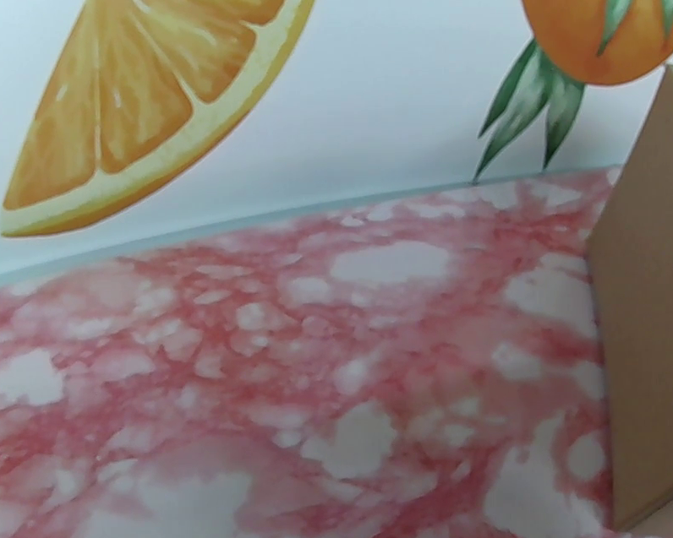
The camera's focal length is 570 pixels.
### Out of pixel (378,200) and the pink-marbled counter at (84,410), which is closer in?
the pink-marbled counter at (84,410)

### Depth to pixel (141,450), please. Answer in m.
0.271 meters

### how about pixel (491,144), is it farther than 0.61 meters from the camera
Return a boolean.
false

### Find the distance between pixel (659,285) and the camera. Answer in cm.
27.9 centimeters

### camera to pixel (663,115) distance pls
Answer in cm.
29.7 centimeters

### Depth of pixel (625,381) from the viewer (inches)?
11.6 inches

